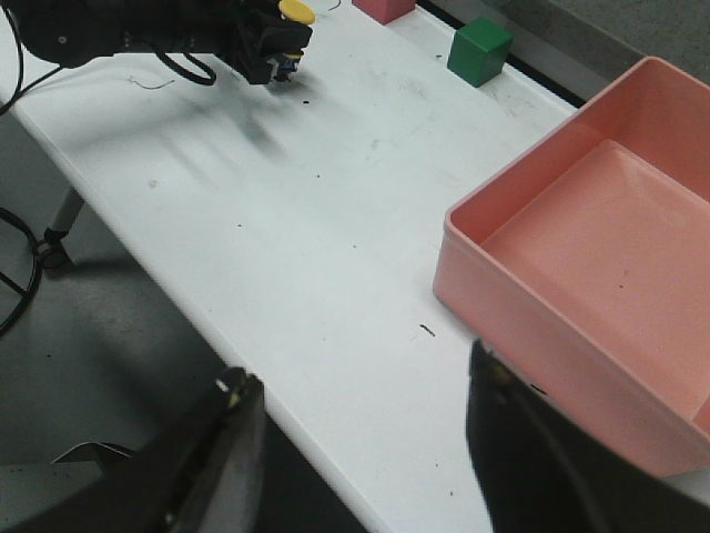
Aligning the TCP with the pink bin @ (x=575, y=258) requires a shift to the right.
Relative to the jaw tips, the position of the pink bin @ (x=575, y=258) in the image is higher.
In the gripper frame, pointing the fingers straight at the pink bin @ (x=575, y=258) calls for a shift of 19.9 cm to the right and 11.0 cm down.
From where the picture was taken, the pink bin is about 50.5 cm away.
